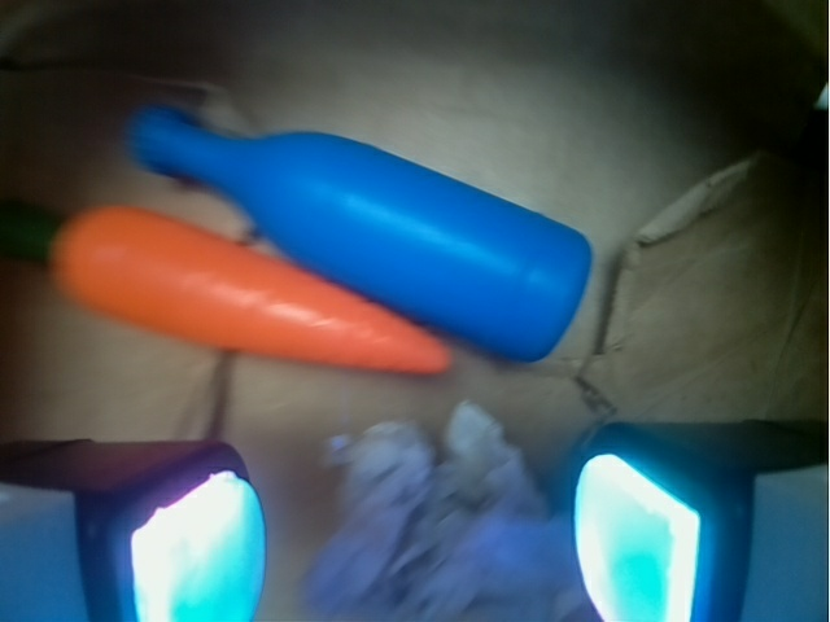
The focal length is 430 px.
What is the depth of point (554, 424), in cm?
11.9
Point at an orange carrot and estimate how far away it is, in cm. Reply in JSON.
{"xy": [248, 292], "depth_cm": 9.5}
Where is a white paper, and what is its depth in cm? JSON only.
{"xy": [435, 525], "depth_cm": 8.3}
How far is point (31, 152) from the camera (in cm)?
12.1
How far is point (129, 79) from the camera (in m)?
0.116
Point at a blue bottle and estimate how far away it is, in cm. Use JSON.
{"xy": [403, 239], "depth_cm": 9.1}
